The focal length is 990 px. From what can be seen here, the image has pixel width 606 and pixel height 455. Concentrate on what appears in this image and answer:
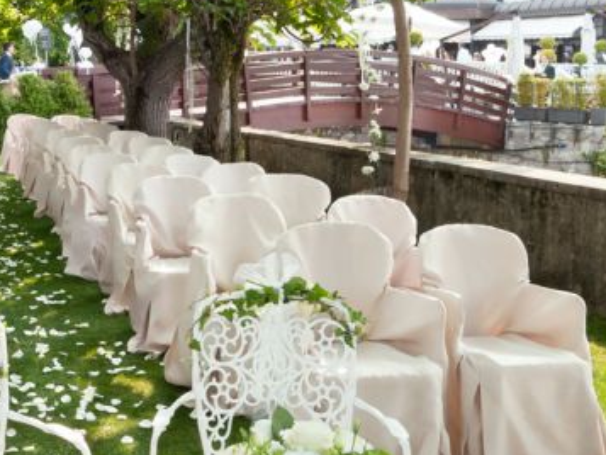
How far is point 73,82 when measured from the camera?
2251 cm

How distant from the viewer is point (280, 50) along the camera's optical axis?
17.6 m

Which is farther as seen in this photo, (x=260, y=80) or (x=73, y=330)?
(x=260, y=80)

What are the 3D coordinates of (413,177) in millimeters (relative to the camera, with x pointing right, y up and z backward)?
(984, 479, -9372)

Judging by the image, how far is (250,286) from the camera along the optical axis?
3.46m

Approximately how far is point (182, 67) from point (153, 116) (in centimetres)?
78

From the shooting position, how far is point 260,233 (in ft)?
19.8

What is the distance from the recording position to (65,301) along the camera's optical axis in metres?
7.72

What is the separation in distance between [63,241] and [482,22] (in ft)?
114

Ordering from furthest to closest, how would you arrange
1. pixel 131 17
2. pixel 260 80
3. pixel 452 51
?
pixel 452 51
pixel 260 80
pixel 131 17

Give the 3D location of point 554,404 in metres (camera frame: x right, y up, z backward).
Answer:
(1.07, -0.76, -4.66)

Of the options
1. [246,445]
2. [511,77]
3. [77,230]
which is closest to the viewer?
[246,445]

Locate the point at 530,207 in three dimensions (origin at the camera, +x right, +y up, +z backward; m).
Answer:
(1.70, 0.17, -7.92)

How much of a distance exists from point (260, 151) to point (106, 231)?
16.6 feet

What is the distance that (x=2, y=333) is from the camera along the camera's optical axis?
9.90 ft

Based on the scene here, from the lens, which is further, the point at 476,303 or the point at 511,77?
the point at 511,77

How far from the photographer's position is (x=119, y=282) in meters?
7.27

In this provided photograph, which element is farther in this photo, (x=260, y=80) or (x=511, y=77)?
(x=511, y=77)

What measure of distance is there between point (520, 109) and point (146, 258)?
15.2 metres

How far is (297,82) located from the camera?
1723 cm

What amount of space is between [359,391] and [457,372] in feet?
2.02

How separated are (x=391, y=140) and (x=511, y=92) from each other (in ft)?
10.9

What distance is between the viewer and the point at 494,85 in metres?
19.6
